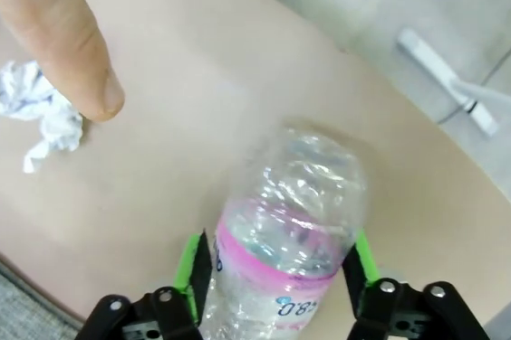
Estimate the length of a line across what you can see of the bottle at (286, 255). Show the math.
True span ≈ 5.1 cm
Edge pixels: (218, 223), (333, 277)
Apparent span = √((333 − 218)² + (277 − 223)²) = 127 px
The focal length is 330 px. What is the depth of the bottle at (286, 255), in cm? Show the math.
Distance = focal length × true span / apparent span = 330 × 5.1 / 127 = 13.3 cm
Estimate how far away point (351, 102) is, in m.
0.144
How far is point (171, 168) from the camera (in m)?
0.164
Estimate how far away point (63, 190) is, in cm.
17.8
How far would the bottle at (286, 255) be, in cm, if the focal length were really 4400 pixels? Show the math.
Distance = focal length × true span / apparent span = 4400 × 5.1 / 127 = 176.7 cm
